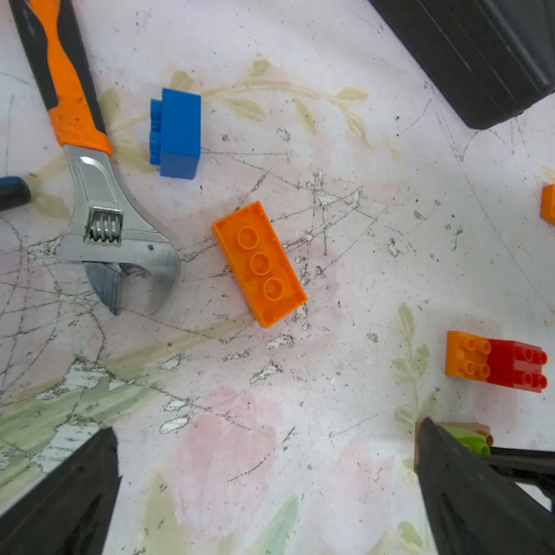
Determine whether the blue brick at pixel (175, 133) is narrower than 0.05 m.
Yes.
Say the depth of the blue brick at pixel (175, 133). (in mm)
154 mm.
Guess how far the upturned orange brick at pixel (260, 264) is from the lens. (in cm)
18.3 cm.
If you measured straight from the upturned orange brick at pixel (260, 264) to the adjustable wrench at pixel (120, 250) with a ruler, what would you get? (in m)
0.074 m.
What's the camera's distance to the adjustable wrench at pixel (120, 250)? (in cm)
15.5 cm.
